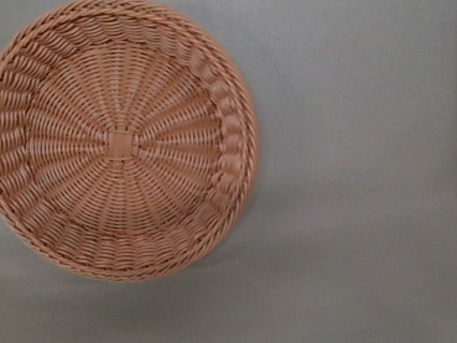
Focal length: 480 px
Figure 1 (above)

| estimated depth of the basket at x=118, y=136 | 54cm |
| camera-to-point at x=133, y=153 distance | 54cm |
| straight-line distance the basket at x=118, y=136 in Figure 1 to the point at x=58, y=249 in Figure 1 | 14cm |
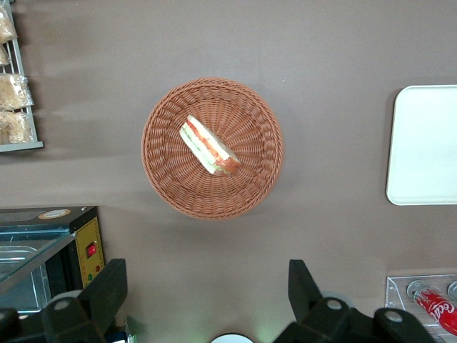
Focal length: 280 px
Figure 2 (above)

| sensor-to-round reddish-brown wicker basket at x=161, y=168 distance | 61cm |
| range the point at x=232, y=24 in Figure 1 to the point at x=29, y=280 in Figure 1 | 38cm |
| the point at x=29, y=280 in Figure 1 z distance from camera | 57cm |
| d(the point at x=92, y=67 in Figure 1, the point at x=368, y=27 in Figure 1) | 30cm |
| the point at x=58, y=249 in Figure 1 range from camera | 52cm |
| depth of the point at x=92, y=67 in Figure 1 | 52cm |
